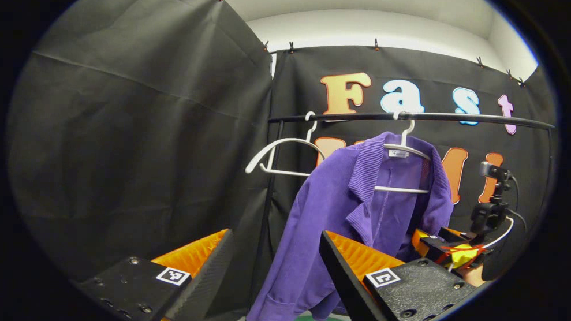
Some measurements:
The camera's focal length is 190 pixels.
Prompt: How far back from the lens is pixel <332, 101> (centimeters)?
Response: 88.9

Prompt: How far back from the lens is pixel <264, 140> (centimeters)?
Response: 105.0

Prompt: How far back from the lens is pixel <417, 182> (centimeters)?
Response: 33.6

